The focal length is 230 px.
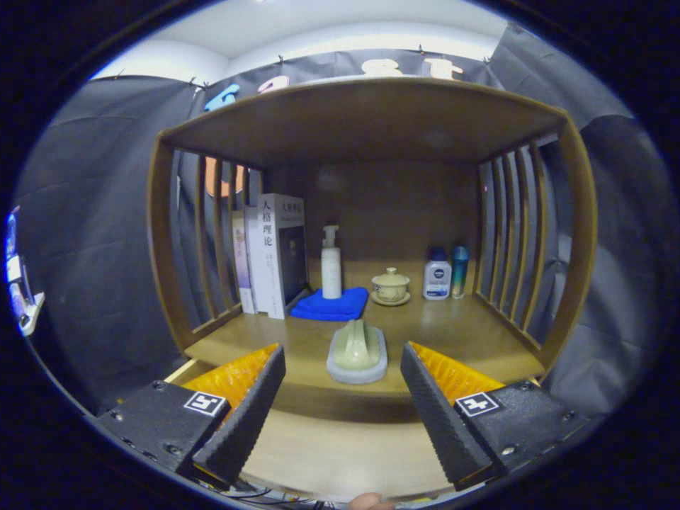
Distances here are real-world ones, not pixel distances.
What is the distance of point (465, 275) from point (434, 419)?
19.23 inches

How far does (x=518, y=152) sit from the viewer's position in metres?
0.239

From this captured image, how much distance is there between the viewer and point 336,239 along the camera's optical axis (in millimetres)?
541

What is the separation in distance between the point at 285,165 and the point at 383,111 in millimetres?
309

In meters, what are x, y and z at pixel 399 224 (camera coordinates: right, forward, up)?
(0.137, 0.508, 0.080)

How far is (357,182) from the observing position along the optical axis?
19.81 inches

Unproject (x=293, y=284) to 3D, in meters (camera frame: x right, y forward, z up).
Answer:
(-0.098, 0.471, -0.071)

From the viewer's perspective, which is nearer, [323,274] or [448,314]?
[448,314]

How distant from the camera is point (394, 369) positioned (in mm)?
251

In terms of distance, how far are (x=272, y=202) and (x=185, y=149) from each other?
0.658 feet

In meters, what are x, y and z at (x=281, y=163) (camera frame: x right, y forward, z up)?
(-0.134, 0.467, 0.236)

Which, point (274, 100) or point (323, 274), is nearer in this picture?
point (274, 100)

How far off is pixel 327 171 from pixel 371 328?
407 millimetres

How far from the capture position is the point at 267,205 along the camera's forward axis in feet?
1.246

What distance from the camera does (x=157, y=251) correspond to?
0.242 m

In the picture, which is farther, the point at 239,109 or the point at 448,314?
the point at 448,314

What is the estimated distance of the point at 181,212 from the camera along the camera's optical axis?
973 millimetres

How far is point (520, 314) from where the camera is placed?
27.7 centimetres

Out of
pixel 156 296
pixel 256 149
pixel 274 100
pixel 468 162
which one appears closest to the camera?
pixel 274 100

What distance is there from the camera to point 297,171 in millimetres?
512

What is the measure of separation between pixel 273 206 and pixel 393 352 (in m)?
0.332

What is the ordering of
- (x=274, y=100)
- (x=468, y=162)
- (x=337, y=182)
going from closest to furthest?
(x=274, y=100)
(x=468, y=162)
(x=337, y=182)

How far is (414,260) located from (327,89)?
44.4 centimetres
